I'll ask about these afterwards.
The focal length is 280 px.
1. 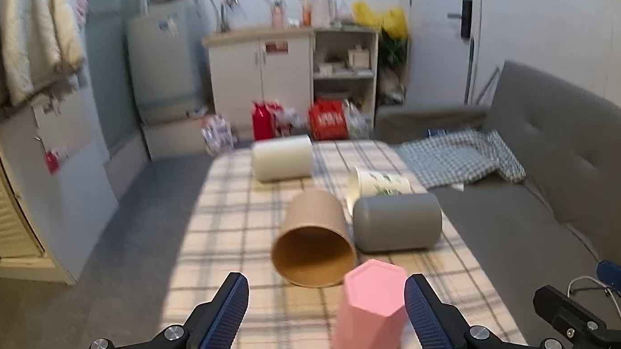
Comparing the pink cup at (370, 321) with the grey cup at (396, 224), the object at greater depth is the grey cup.
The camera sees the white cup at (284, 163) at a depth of 0.466m.
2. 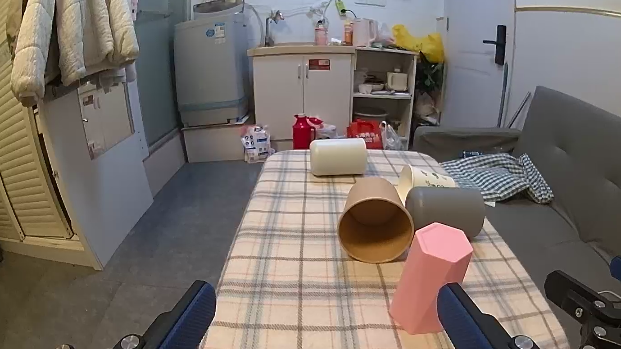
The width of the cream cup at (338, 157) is 0.071m.
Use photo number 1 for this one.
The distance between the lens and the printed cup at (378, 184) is 0.376m.
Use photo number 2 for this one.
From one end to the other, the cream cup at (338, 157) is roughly 0.106m.
